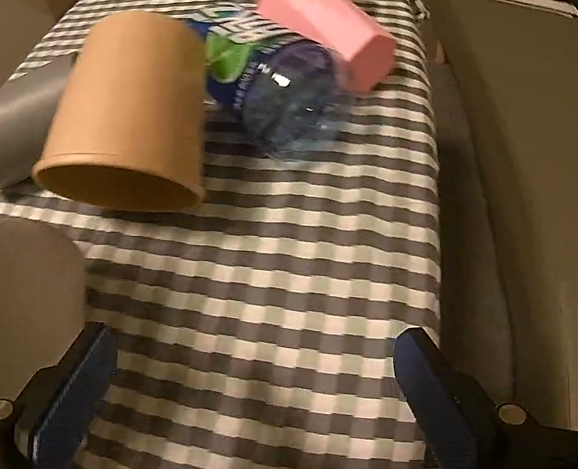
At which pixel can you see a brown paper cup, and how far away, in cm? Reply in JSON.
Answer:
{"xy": [133, 114], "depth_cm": 16.1}

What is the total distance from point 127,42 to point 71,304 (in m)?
0.126

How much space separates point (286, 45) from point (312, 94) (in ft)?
0.099

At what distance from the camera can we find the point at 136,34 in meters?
0.168

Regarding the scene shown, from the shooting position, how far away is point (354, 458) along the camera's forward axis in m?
0.158

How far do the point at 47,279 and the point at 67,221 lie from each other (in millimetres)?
85

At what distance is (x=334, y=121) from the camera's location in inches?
9.23

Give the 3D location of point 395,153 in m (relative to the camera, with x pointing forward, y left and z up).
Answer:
(0.244, -0.068, 0.050)

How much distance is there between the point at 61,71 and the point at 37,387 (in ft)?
0.676

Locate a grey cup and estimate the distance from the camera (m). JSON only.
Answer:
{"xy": [9, 134], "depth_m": 0.203}

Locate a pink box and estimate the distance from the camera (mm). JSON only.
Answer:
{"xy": [326, 32], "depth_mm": 241}

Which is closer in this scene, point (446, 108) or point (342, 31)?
point (342, 31)

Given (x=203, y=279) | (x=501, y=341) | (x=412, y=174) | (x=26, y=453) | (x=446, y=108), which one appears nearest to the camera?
(x=26, y=453)

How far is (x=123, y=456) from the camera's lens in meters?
0.159

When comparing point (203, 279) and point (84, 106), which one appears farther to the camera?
point (203, 279)

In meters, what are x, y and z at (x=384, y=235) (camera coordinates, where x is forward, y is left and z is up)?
(0.214, -0.052, -0.001)

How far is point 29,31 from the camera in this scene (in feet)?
3.901

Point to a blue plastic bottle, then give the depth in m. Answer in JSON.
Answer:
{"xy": [277, 88], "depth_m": 0.199}

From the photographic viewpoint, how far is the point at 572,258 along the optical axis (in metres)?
0.431

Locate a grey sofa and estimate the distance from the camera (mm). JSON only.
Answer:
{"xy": [571, 121], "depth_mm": 543}

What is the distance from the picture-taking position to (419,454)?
0.160 m

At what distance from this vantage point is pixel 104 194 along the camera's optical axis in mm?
222
